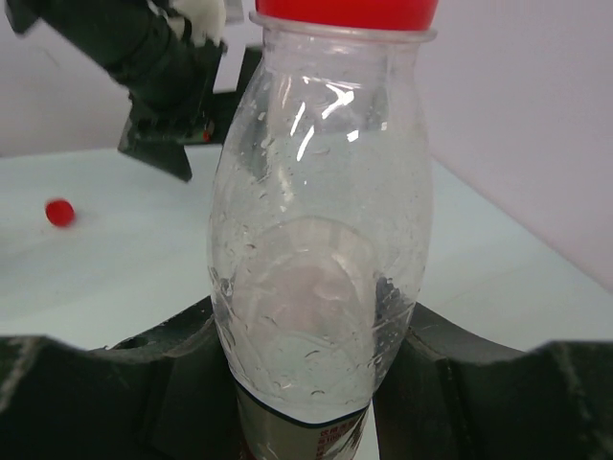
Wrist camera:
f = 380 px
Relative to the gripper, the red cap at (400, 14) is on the right.
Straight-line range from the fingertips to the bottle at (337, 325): 0.075 meters.
